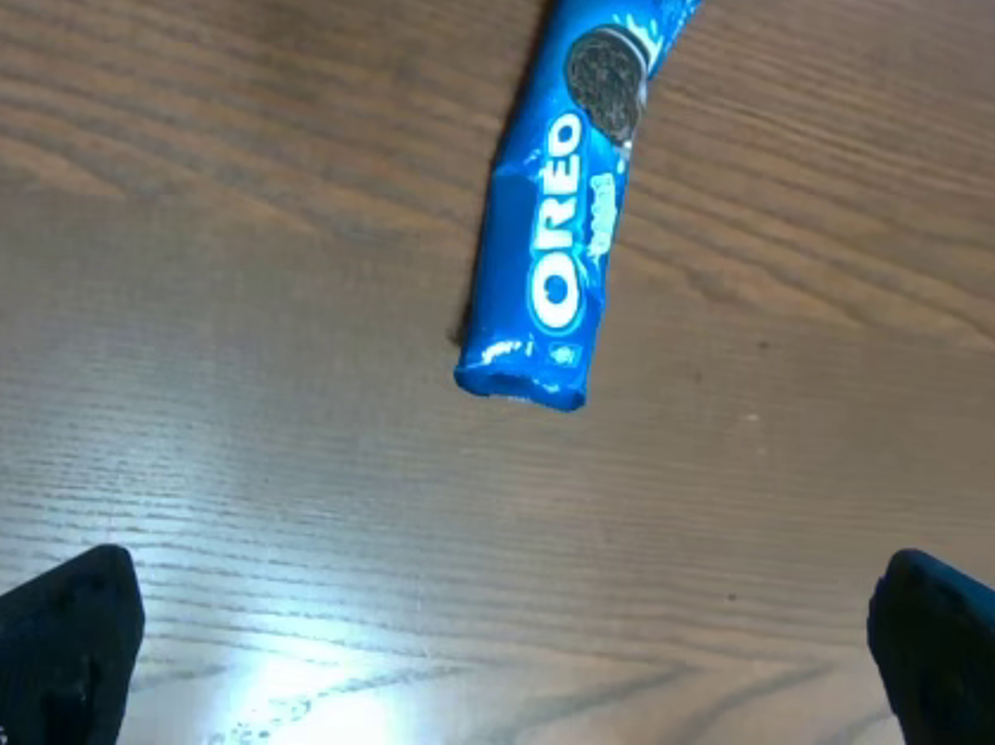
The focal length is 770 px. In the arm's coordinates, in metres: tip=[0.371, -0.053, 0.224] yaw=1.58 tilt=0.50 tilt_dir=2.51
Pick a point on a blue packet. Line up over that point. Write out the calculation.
Blue packet: at (625, 8)
Spot straight below the gripper: (324, 369)
Gap right in the image ≈ 0.116 m
Gap up in the image ≈ 0.147 m
Image right, in the arm's axes = (cos(yaw), sin(yaw)) = (cos(1.58), sin(1.58)) = (-0.009, 1.000)
Image up, in the arm's axes = (-sin(yaw), cos(yaw)) = (-1.000, -0.009)
Move = gap right * image right + gap up * image up = 0.116 * (-0.009, 1.000) + 0.147 * (-1.000, -0.009) = (-0.148, 0.115) m
Goal = tip + move = (0.371, -0.053) + (-0.148, 0.115) = (0.223, 0.062) m
Length of the move = sqrt((-0.148)^2 + 0.115^2) = 0.187 m
Already lined up (within 0.02 m)? 0.187 >= 0.02, so no
